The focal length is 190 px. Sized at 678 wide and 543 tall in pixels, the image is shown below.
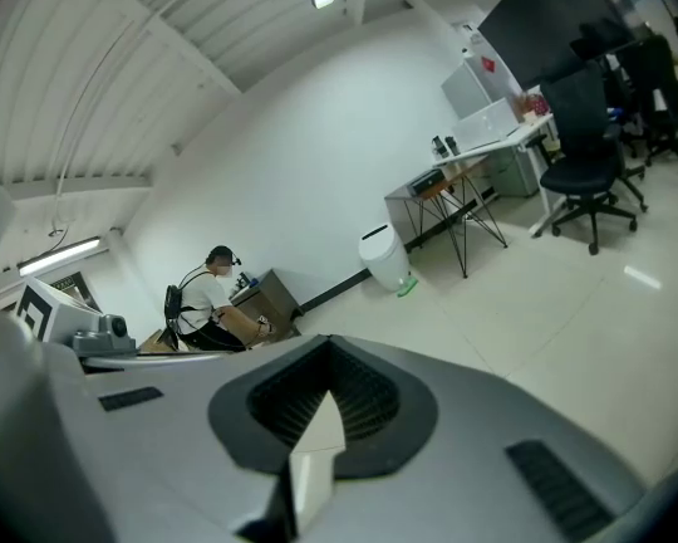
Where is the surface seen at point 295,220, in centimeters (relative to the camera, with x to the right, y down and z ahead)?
(-49.3, -57.6, 207.0)

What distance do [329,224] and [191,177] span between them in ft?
6.202

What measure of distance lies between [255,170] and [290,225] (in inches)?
30.05

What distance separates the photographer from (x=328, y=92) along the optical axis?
1523 millimetres

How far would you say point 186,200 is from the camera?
193.8 cm

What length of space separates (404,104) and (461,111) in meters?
0.636

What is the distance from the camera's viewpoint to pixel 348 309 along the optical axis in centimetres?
199.6

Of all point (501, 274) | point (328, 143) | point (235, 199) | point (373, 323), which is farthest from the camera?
point (235, 199)

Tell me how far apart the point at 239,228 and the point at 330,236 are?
1.133m

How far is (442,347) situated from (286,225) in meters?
1.880

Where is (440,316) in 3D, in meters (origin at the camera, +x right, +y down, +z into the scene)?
(0.694, 0.318, 1.239)

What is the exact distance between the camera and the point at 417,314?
4.536ft

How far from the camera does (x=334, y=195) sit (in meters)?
1.966

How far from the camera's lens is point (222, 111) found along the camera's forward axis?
1547mm

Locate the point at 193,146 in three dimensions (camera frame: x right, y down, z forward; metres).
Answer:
(-1.817, -1.518, 1.684)

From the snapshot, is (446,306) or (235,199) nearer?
(446,306)

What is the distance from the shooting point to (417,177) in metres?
1.888

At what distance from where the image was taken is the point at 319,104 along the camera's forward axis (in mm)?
1580

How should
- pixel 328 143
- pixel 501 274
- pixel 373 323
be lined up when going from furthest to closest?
pixel 328 143, pixel 373 323, pixel 501 274

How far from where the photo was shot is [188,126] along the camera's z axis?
1.525m

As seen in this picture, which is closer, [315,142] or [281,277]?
[315,142]

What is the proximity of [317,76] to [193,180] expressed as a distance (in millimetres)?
1956

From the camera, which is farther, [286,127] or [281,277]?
[281,277]
